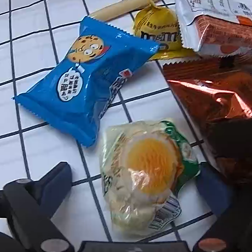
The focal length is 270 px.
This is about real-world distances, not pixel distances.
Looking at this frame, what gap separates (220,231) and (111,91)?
135 millimetres

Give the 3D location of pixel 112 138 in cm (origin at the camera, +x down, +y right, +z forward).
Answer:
(0.7, -0.7, 13.9)

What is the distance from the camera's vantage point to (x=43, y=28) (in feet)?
0.748

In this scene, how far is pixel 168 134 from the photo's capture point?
5.42 inches

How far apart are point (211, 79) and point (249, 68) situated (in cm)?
2.7

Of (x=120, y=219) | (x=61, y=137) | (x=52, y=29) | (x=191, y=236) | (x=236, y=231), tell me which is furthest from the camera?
(x=52, y=29)

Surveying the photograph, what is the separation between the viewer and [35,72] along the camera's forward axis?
8.08 inches

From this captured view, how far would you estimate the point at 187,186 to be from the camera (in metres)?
0.165

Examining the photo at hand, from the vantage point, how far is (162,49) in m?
0.206

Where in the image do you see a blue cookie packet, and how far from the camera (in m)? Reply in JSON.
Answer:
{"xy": [87, 79], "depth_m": 0.164}

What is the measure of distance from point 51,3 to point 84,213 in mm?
204

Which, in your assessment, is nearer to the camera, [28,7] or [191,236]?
[191,236]

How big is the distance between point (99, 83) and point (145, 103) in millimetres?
41

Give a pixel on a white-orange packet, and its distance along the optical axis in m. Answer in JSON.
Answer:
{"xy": [223, 25], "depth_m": 0.182}

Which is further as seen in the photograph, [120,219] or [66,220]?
[66,220]

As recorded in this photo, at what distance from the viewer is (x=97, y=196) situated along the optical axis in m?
0.162

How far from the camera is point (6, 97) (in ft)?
0.634

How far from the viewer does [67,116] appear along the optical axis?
16.7 centimetres

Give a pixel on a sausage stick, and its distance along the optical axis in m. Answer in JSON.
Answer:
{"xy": [126, 4], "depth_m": 0.233}

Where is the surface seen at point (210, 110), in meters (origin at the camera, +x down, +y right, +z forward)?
(-0.008, 0.044, 0.136)
